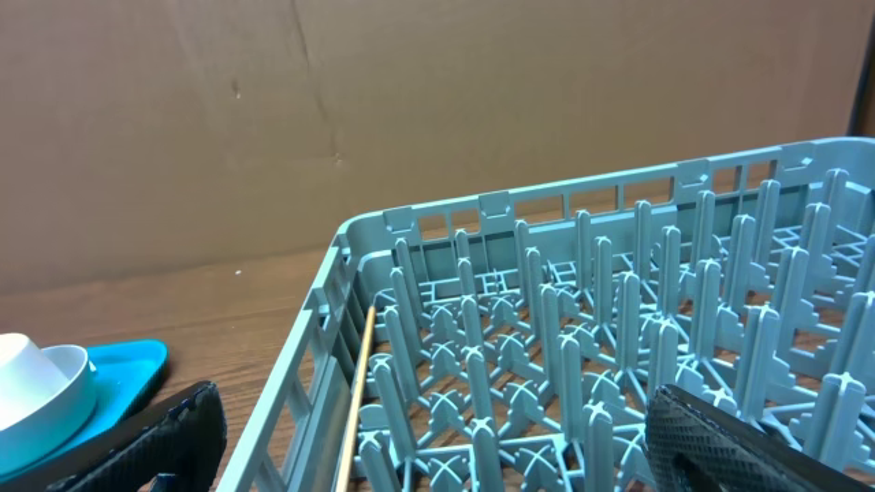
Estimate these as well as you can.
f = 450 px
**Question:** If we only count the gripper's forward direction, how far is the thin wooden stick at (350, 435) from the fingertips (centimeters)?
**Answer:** about 14.3 centimeters

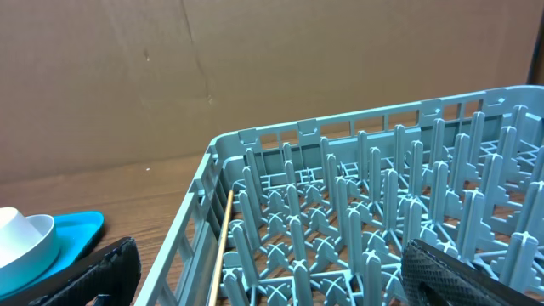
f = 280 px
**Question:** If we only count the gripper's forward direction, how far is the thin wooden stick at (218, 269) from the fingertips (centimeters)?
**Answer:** about 14.5 centimeters

